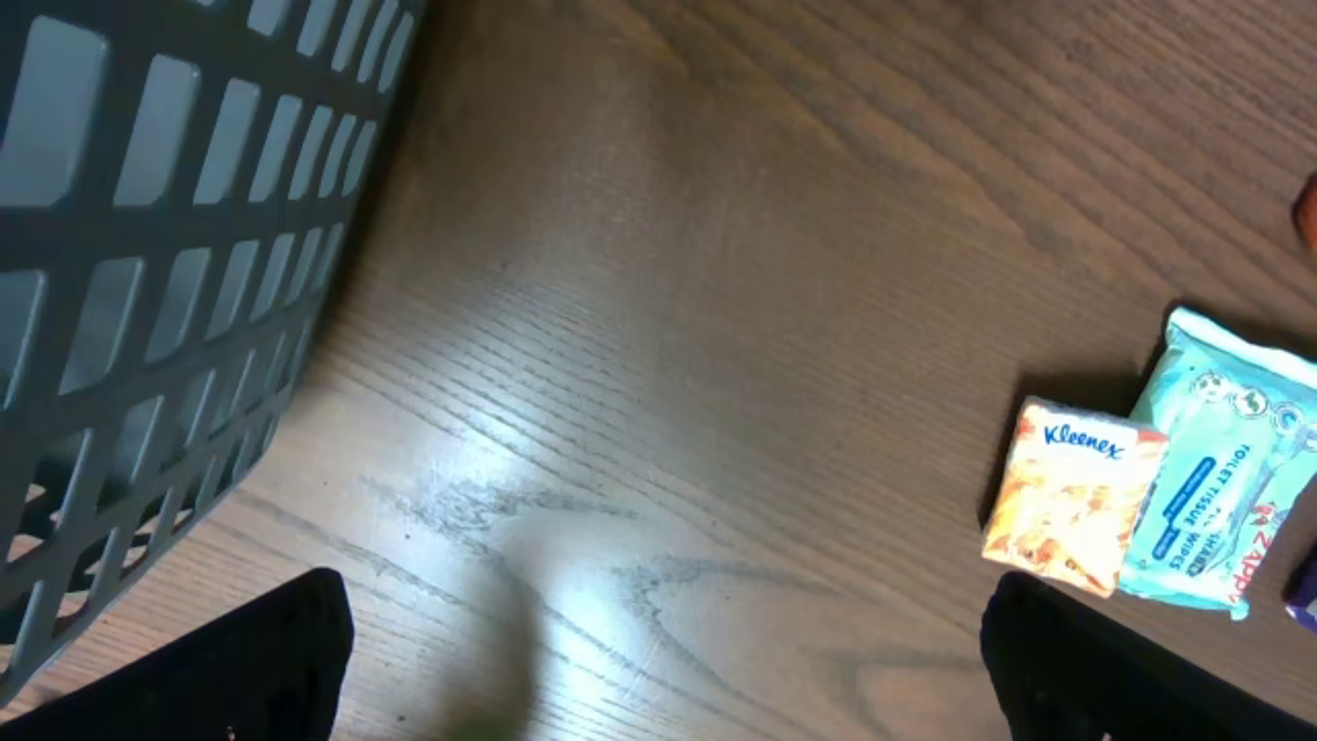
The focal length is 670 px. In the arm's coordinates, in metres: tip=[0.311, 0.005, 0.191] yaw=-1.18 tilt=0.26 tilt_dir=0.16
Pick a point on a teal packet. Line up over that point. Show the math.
Teal packet: pixel (1227, 400)
Spot straight below the gripper: (632, 356)
Gap right in the image ~ 0.248 m
Gap up in the image ~ -0.011 m
Image right, in the arm's axes = (cos(yaw), sin(yaw)) = (cos(-1.18), sin(-1.18)) = (0.381, -0.925)
Image up, in the arm's axes = (-sin(yaw), cos(yaw)) = (0.925, 0.381)
Move = gap right * image right + gap up * image up = 0.248 * (0.381, -0.925) + (-0.011) * (0.925, 0.381) = (0.084, -0.234) m
New position = tip + move = (0.311, 0.005) + (0.084, -0.234) = (0.395, -0.229) m
Length of the move = sqrt(0.084**2 + (-0.234)**2) = 0.249 m
Lined up already (within 0.02 m)? 0.249 >= 0.02, so no
